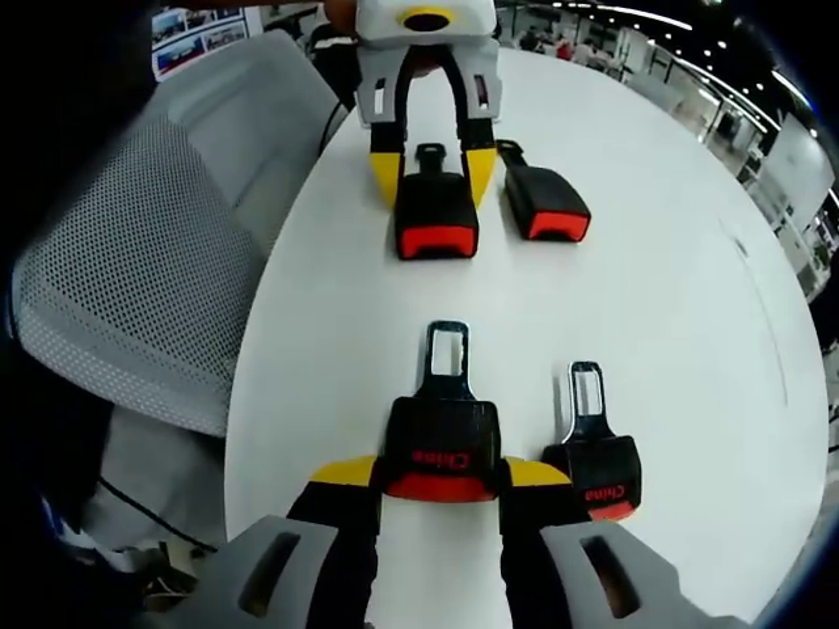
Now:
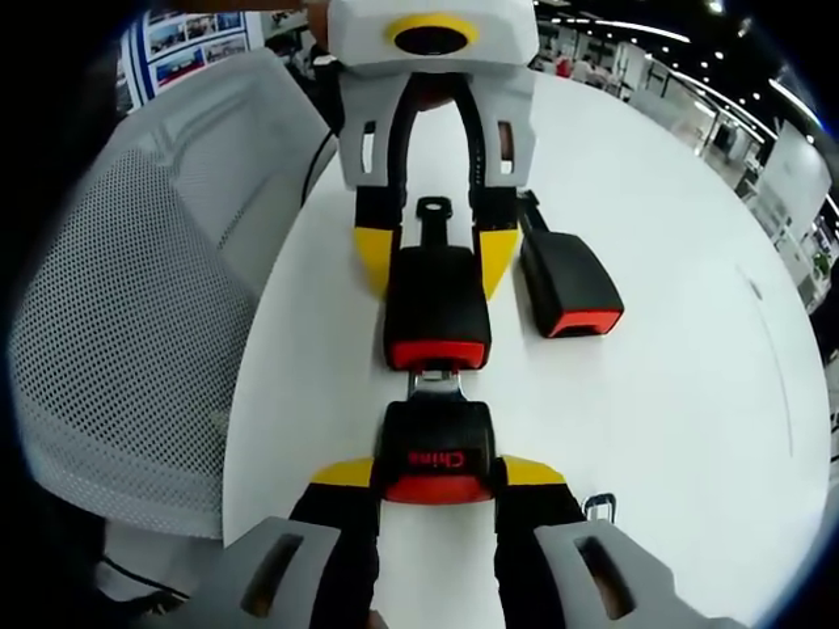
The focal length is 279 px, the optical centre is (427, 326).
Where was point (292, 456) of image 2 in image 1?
[307, 335]
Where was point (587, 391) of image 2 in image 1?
[566, 284]
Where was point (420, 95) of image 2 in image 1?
[416, 62]
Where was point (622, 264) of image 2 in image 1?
[597, 200]
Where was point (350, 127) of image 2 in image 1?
[365, 84]
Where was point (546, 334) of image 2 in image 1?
[525, 236]
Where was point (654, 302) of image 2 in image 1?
[629, 230]
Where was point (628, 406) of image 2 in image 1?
[606, 303]
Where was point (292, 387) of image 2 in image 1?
[311, 280]
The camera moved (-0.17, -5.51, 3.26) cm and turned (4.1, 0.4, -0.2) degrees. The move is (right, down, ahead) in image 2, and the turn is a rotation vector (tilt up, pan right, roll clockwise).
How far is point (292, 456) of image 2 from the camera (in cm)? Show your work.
Match in image 1: (307, 335)
Lens distortion: too large to triangulate
Depth by eye ≈ 12.9 cm
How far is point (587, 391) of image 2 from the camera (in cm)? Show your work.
Match in image 1: (566, 284)
Lens distortion: too large to triangulate
Depth by eye ≈ 14.6 cm
